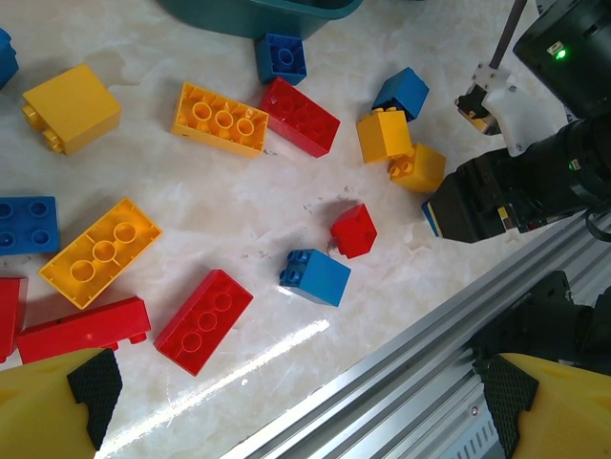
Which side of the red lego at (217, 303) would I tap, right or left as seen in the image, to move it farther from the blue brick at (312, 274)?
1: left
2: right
2
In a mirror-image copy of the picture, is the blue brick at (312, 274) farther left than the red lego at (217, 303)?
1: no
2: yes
2
